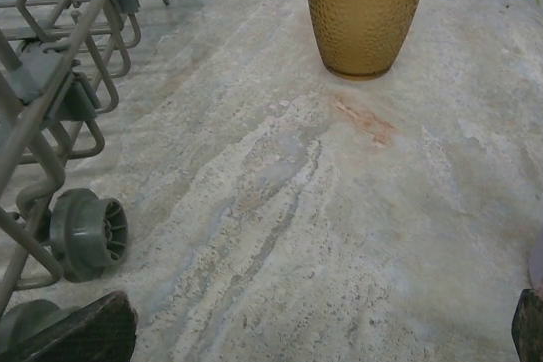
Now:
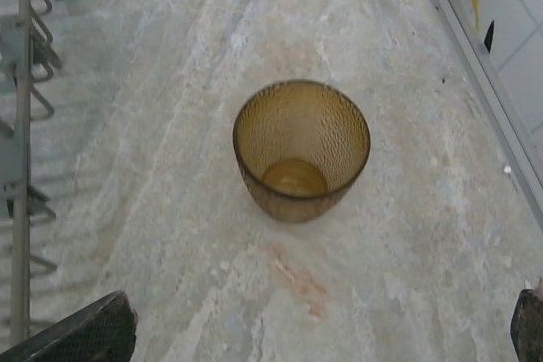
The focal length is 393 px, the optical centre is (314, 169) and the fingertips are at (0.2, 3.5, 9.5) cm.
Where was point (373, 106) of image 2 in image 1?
[436, 18]
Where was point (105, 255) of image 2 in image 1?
[170, 91]
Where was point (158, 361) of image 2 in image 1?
[205, 162]
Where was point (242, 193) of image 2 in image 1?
[306, 61]
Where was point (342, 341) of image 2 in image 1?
[411, 164]
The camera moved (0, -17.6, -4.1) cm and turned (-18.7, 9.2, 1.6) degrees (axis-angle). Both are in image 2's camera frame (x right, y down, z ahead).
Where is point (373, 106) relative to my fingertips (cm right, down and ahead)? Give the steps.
Same point in image 1: (436, 18)
Lens distortion: small
Without the rotation = (436, 18) rotated by (18.7, -9.2, -1.6) degrees = (380, -150)
Shift in y = -150 - 106 = -256 px
Pixels from centre = -150 - 169 = -319 px
Depth = (focal length * move down - pixels from centre * move ahead) / shift = (393 * (-17.6) - (-319) * (-4.1)) / (-256) = (-6916.8 - 1307.9) / (-256) = -8224.7 / (-256) = 32.1 cm
Right of the camera = (x - centre x) * depth / focal length = (373 - 314) * 32.1 / 393 = 4.8 cm
Down from the camera = (y - centre y) * depth / focal length = (106 - 169) * 32.1 / 393 = -5.1 cm
From the fingertips = (right, down, depth) - fingertips = (4.8, -5.1, 32.1) - (0.2, 3.5, 9.5) = (4.6, -8.6, 22.6) cm
Between the fingers? no
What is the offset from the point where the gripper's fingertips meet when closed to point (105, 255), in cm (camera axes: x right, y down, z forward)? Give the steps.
Same point in image 1: (170, 91)
Lens distortion: small
Without the rotation = (170, 91) rotated by (18.7, -9.2, -1.6) degrees = (62, -65)
Shift in y = -65 - 255 = -320 px
Pixels from centre = -65 - 169 = -234 px
Depth = (focal length * move down - pixels from centre * move ahead) / shift = (393 * (-17.6) - (-234) * (-4.1)) / (-320) = (-6916.8 - 959.4) / (-320) = -7876.2 / (-320) = 24.6 cm
Right of the camera ~ -13.3 cm
Down from the camera ~ 5.4 cm
From the fingertips = (right, down, depth) - fingertips = (-13.3, 5.4, 24.6) - (0.2, 3.5, 9.5) = (-13.5, 1.9, 15.1) cm
Between the fingers? no
